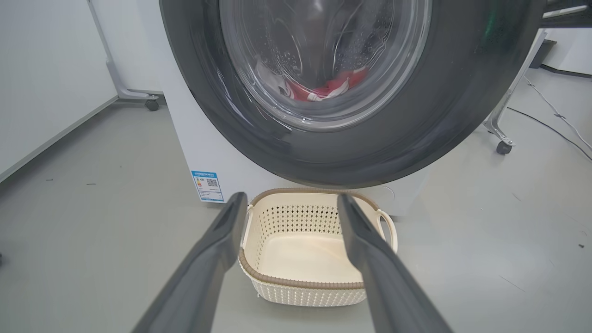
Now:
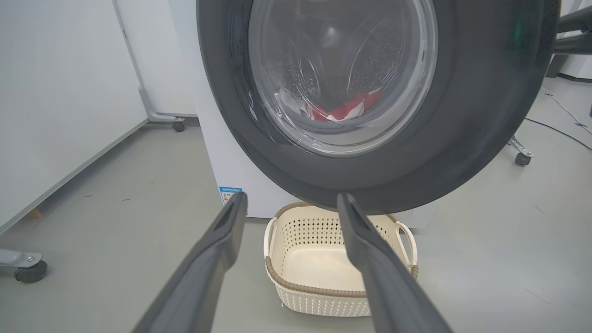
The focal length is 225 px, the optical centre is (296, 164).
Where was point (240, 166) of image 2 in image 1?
[213, 149]
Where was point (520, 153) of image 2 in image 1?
[501, 142]
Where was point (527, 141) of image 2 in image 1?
[510, 130]
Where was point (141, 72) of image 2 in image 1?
[108, 44]
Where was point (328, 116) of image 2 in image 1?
[310, 95]
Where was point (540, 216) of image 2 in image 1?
[517, 204]
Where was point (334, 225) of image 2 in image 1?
[314, 212]
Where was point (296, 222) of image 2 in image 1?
[274, 209]
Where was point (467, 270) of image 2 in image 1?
[446, 257]
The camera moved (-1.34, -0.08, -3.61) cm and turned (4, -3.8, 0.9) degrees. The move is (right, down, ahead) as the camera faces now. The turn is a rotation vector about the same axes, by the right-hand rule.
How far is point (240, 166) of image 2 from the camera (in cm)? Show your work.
Same point in image 1: (213, 149)
Lens distortion: small
With the camera's turn undone = (213, 149) rotated by (-4, 3.8, -0.9) degrees = (230, 166)
Disparity in x = 230 − 240 = -10 px
Pixels from centre = 230 − 296 = -66 px
Depth = (focal length × move right − pixels from centre × move ahead) / disparity = (225 × (-1.34) − (-66) × (-3.61)) / (-10) = (-301.5 − 238.26) / (-10) = -539.76 / (-10) = 54.0 cm
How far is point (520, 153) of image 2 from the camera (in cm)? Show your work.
Same point in image 1: (501, 142)
Lens distortion: too large to triangulate
Depth by eye ≈ 87.3 cm
